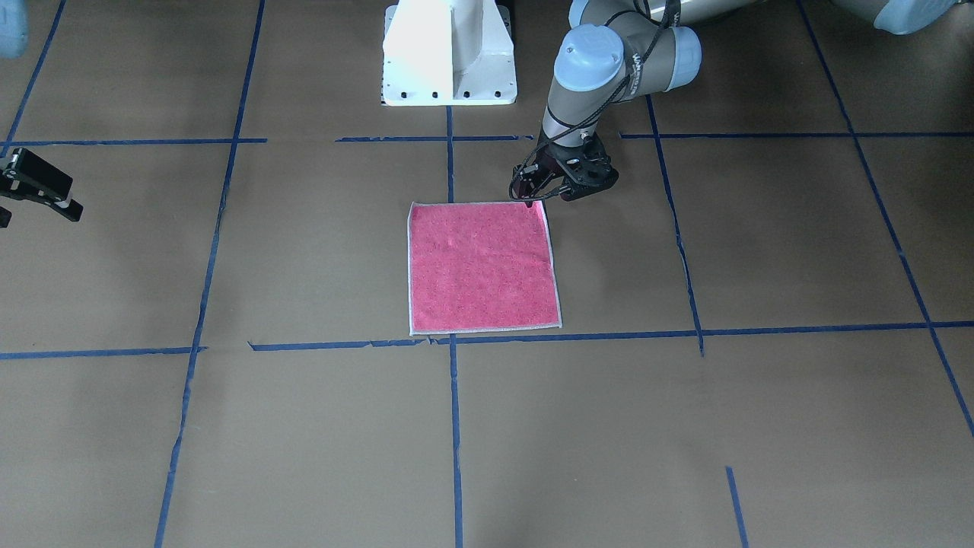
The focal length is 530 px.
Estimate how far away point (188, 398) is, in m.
0.781
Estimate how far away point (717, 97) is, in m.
1.067
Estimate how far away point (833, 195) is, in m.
0.982
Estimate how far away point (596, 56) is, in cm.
61.3
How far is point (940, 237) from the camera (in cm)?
96.1
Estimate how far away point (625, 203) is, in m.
0.959
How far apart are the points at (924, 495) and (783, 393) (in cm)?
23.3
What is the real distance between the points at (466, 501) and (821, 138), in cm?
95.5
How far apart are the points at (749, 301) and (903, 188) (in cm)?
43.2
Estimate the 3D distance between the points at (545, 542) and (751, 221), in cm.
65.4
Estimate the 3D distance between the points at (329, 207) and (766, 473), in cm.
81.8
